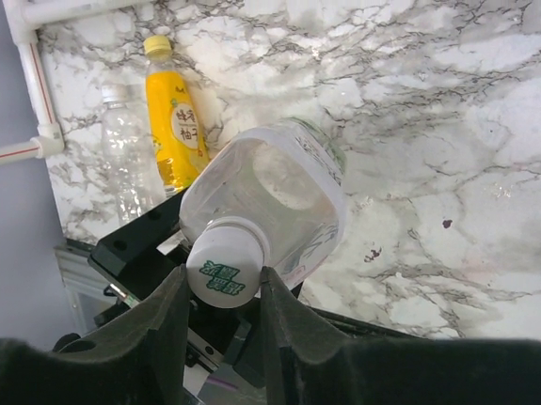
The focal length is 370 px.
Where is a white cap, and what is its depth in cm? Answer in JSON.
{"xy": [228, 257], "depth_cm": 14.5}
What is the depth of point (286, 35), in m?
0.374
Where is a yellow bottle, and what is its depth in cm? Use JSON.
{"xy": [182, 155], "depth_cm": 41.6}
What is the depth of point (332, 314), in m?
0.467
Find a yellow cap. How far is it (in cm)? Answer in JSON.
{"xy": [157, 42], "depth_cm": 42.1}
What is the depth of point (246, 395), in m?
0.608
